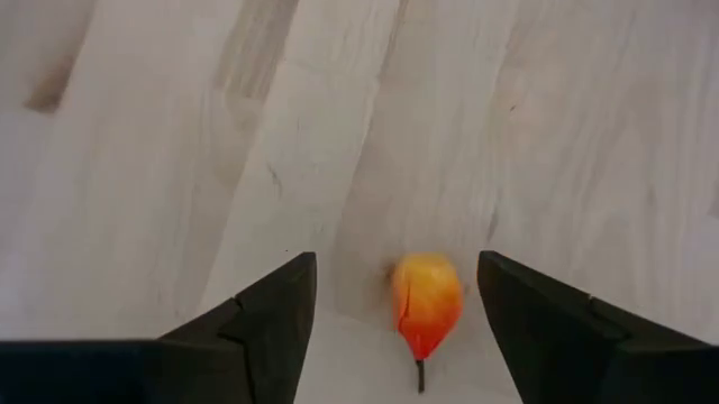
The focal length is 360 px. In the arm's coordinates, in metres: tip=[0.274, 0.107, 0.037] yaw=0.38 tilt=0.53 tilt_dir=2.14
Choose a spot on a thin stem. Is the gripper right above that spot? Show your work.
Thin stem: pixel (421, 377)
Spot straight below the gripper: (397, 265)
Offset right in the image ≈ 0.009 m
Offset up in the image ≈ -0.045 m
Image right, in the arm's axes = (cos(yaw), sin(yaw)) = (cos(0.38), sin(0.38)) = (0.929, 0.371)
Image up, in the arm's axes = (-sin(yaw), cos(yaw)) = (-0.371, 0.929)
Move = offset right · image right + offset up · image up = 0.009 · (0.929, 0.371) + (-0.045) · (-0.371, 0.929) = (0.025, -0.038) m
Goal = tip + move = (0.274, 0.107) + (0.025, -0.038) = (0.299, 0.069) m
Length of the move = √(0.025² + (-0.038)²) = 0.045 m
Lined up (within 0.02 m)? 0.045 ≥ 0.02, so no
